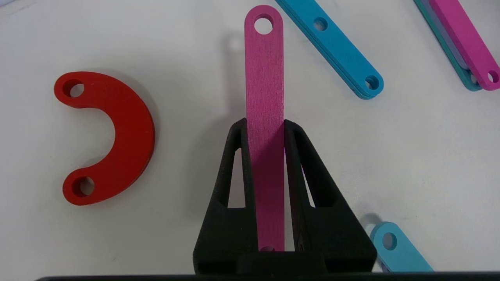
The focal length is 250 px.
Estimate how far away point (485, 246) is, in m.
0.162
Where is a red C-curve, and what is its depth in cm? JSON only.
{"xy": [125, 133], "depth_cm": 13.3}
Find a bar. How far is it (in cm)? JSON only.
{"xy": [265, 78], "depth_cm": 11.3}
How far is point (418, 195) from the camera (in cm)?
16.0
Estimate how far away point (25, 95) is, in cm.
13.2
